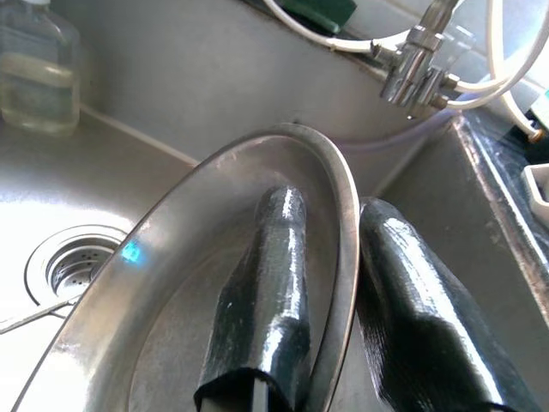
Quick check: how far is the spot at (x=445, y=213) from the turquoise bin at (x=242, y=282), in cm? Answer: turquoise bin not found
